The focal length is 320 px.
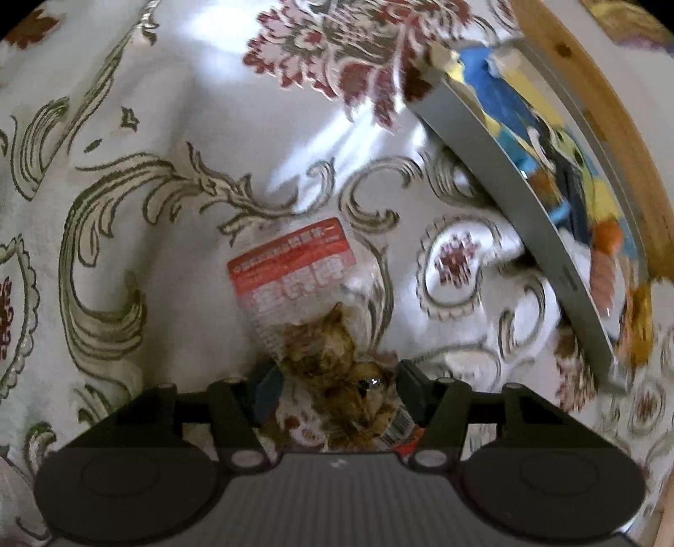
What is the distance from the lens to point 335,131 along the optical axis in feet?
0.535

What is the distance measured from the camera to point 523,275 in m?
0.215

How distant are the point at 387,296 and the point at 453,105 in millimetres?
133

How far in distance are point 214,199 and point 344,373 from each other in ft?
0.330

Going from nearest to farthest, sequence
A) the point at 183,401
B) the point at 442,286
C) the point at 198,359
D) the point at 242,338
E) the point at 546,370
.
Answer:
the point at 183,401, the point at 198,359, the point at 242,338, the point at 442,286, the point at 546,370

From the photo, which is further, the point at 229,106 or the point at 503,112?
the point at 503,112

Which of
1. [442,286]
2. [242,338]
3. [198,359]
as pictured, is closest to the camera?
[198,359]

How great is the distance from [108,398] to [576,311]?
0.313 metres

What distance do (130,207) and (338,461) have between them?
0.340 ft

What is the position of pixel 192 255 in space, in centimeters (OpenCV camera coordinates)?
(-6.3, -1.6, 12.3)

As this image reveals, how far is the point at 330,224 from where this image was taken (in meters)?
0.155

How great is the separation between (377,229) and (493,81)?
223 millimetres

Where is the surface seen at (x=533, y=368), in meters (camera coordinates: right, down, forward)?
(0.164, 0.065, 0.223)

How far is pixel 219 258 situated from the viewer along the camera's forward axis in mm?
139

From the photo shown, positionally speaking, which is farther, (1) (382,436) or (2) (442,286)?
(2) (442,286)

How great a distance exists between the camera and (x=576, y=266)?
0.611 ft

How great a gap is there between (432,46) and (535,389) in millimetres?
286

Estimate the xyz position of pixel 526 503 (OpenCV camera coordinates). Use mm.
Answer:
(36, 41, 41)

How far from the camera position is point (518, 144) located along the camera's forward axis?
198 mm

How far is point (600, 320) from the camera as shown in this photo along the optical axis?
0.636 feet

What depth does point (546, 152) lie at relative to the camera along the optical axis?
0.253m

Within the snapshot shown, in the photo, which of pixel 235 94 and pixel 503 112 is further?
pixel 503 112

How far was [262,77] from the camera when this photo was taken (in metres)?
0.132
